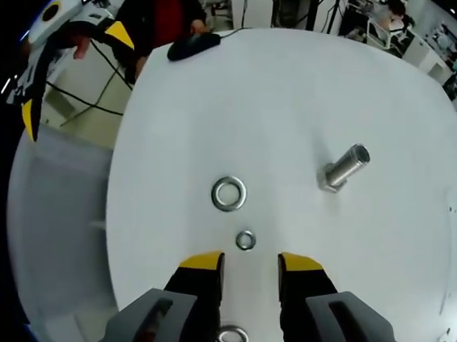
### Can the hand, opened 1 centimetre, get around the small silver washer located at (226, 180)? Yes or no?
no

